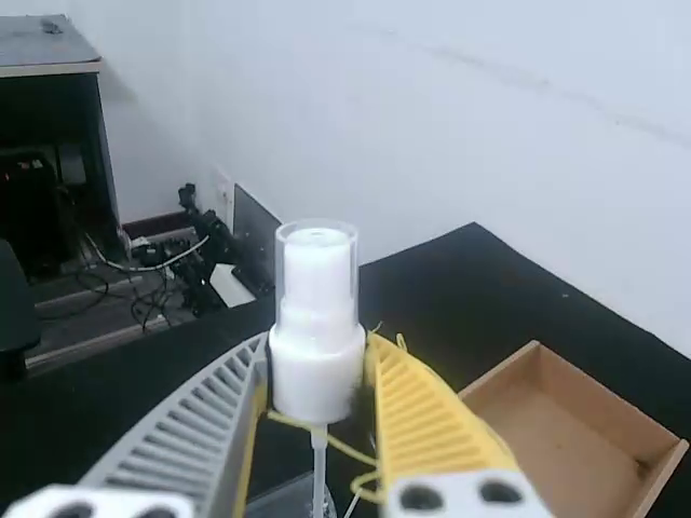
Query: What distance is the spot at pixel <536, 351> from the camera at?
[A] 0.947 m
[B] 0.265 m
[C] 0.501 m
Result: [C]
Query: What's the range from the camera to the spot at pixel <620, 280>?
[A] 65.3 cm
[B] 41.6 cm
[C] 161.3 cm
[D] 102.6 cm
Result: [A]
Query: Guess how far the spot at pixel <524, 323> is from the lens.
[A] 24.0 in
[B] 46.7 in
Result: [A]
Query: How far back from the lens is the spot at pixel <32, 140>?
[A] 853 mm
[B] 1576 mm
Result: [B]
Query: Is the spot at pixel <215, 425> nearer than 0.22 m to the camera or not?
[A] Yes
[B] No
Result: [A]
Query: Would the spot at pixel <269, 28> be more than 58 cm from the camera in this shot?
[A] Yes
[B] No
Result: [A]
